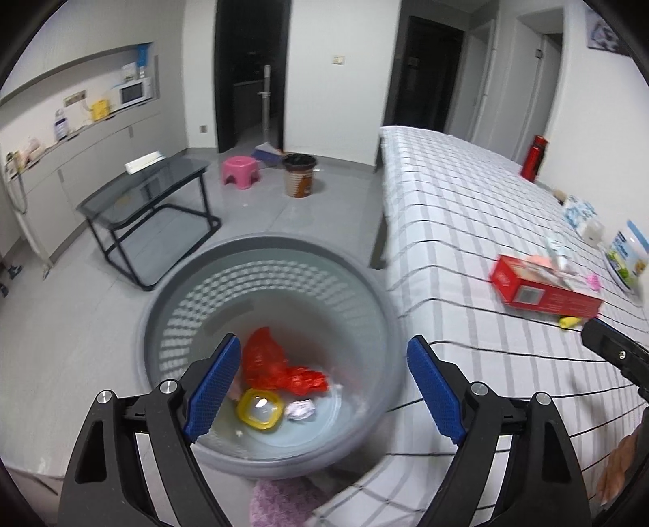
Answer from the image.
camera distance: the spot at pixel (510,139) less than the spot at pixel (217,393)? Answer yes or no.
No.
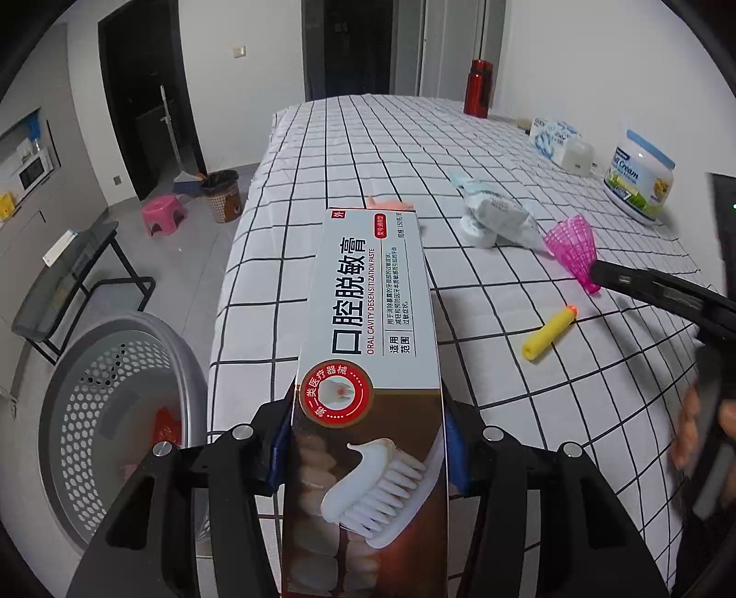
camera distance: the spot at pixel (565,296) less than the spot at pixel (235,329)? Answer yes or no.
No.
